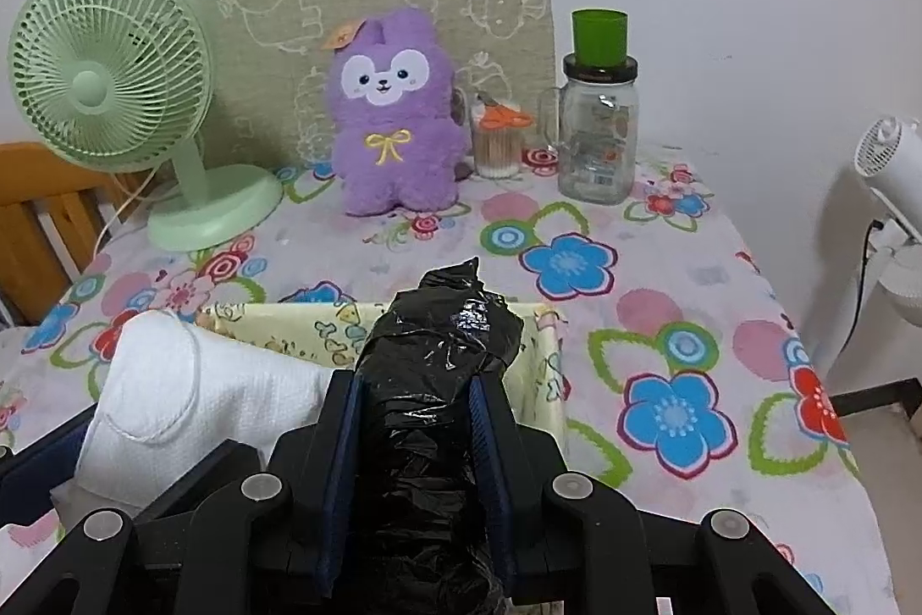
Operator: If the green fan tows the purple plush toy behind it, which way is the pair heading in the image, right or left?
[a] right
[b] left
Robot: b
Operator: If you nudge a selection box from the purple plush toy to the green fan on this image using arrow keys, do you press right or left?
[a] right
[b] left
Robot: b
